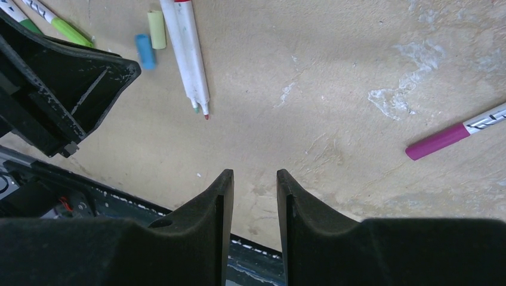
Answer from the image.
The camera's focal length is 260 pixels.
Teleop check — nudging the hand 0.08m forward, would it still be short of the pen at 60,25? Yes
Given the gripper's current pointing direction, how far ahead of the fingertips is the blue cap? 0.142m along the approach axis.
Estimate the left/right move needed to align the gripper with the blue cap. Maybe 0.104m left.
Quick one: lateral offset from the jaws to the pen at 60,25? Just about 0.194m left.
